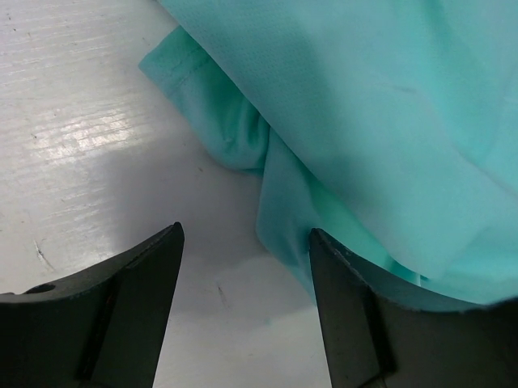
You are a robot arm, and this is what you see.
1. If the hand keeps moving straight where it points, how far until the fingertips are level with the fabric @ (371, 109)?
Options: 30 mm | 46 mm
30 mm
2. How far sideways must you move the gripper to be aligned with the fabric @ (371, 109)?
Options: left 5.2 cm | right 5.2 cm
right 5.2 cm
